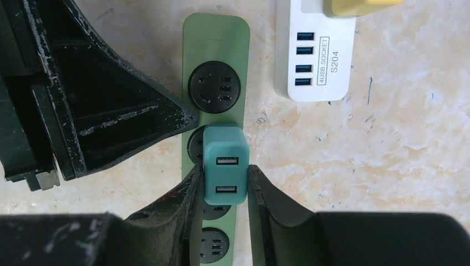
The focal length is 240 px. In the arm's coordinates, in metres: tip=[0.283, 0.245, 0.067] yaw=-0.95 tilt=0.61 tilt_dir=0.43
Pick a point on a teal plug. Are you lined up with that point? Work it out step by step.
Teal plug: pixel (224, 152)
Where the gripper would land if it went straight down: (228, 167)
Gap right in the image ≈ -0.004 m
Gap up in the image ≈ 0.014 m
Image right, in the arm's axes = (cos(yaw), sin(yaw)) = (cos(-0.95), sin(-0.95)) = (0.582, -0.813)
Image up, in the arm's axes = (-sin(yaw), cos(yaw)) = (0.813, 0.582)
Move = gap right · image right + gap up · image up = -0.004 · (0.582, -0.813) + 0.014 · (0.813, 0.582) = (0.009, 0.011) m
Goal = tip + move = (0.283, 0.245) + (0.009, 0.011) = (0.292, 0.256) m
Length of the move = √(0.009² + 0.011²) = 0.014 m
Lined up (within 0.02 m)? 0.014 < 0.02, so yes
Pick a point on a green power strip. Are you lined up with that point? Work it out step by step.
Green power strip: pixel (216, 45)
Where the gripper would land if it went straight down: (228, 167)
Gap right in the image ≈ -0.004 m
Gap up in the image ≈ 0.074 m
Image right, in the arm's axes = (cos(yaw), sin(yaw)) = (cos(-0.95), sin(-0.95)) = (0.582, -0.813)
Image up, in the arm's axes = (-sin(yaw), cos(yaw)) = (0.813, 0.582)
Move = gap right · image right + gap up · image up = -0.004 · (0.582, -0.813) + 0.074 · (0.813, 0.582) = (0.058, 0.046) m
Goal = tip + move = (0.283, 0.245) + (0.058, 0.046) = (0.341, 0.291) m
Length of the move = √(0.058² + 0.046²) = 0.074 m
Lined up (within 0.02 m)? 0.074 ≥ 0.02, so no
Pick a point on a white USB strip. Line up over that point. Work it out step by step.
White USB strip: pixel (313, 55)
Where the gripper would land if it went straight down: (228, 167)
Gap right in the image ≈ 0.065 m
Gap up in the image ≈ 0.068 m
Image right, in the arm's axes = (cos(yaw), sin(yaw)) = (cos(-0.95), sin(-0.95)) = (0.582, -0.813)
Image up, in the arm's axes = (-sin(yaw), cos(yaw)) = (0.813, 0.582)
Move = gap right · image right + gap up · image up = 0.065 · (0.582, -0.813) + 0.068 · (0.813, 0.582) = (0.093, -0.013) m
Goal = tip + move = (0.283, 0.245) + (0.093, -0.013) = (0.376, 0.232) m
Length of the move = √(0.093² + (-0.013)²) = 0.094 m
Lined up before the move (within 0.02 m)? 0.094 ≥ 0.02, so no
